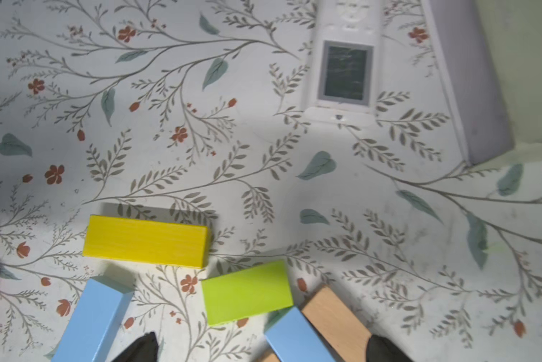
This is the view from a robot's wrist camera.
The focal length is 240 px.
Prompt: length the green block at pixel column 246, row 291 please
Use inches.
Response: about 2.4 inches

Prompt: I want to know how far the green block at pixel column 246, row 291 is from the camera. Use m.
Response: about 0.169 meters

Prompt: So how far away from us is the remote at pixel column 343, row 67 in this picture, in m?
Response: about 0.190 meters

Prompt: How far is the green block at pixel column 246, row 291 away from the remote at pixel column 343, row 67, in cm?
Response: about 17.5 centimeters

